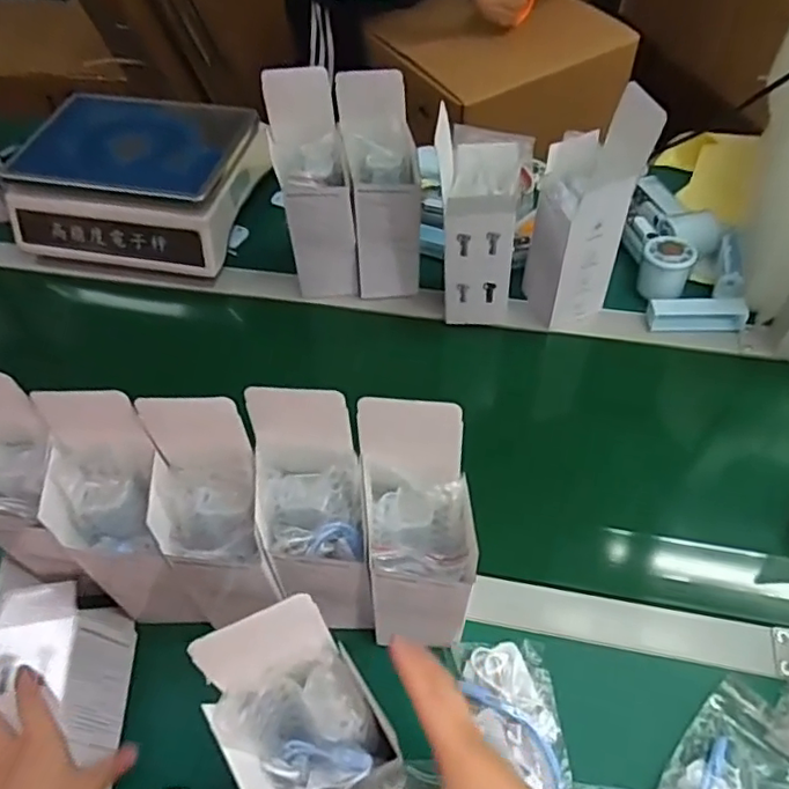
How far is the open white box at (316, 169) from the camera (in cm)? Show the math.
Edges: (292, 68), (332, 297)
Physical span ≈ 26.0 cm
Span in pixels = √((332 - 292)² + (297 - 68)²) = 232 px
Focal length ≈ 650 px
Distance from the camera = focal length × physical span / span in pixels = 650 × 26.0 / 232 = 72.8 cm
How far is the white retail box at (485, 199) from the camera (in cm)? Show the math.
Edges: (445, 105), (445, 321)
Physical span ≈ 23.1 cm
Span in pixels = 321 - 105 = 216 px
Distance from the camera = focal length × physical span / span in pixels = 650 × 23.1 / 216 = 69.5 cm
